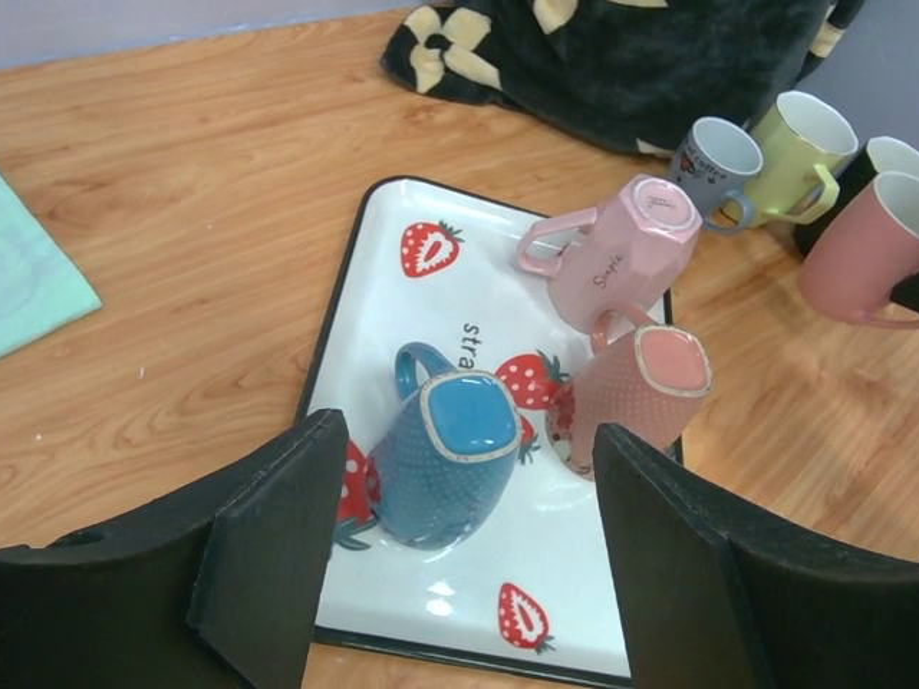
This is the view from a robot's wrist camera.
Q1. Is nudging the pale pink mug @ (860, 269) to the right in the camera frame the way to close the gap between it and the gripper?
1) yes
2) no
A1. 2

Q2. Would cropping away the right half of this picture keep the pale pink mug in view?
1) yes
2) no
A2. 2

